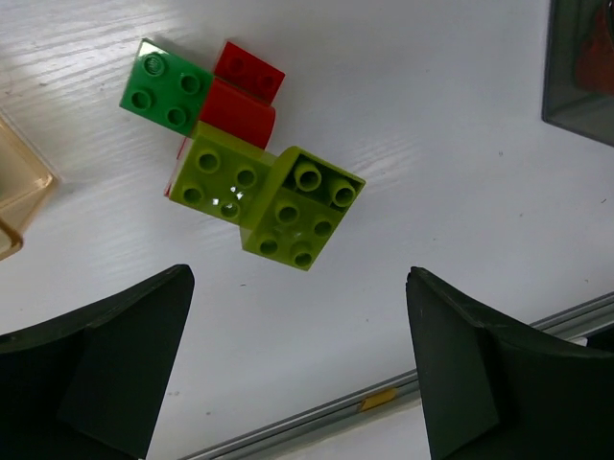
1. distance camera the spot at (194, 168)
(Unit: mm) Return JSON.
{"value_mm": 149}
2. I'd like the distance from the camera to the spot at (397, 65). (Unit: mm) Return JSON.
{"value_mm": 216}
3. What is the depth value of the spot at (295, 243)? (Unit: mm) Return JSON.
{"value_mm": 155}
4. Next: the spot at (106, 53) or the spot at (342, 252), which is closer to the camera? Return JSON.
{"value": "spot at (106, 53)"}
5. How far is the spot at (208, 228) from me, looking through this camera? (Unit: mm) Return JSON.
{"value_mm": 237}
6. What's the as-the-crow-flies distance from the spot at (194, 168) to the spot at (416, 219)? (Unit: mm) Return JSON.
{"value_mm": 176}
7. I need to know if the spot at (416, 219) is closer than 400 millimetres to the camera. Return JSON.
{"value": true}
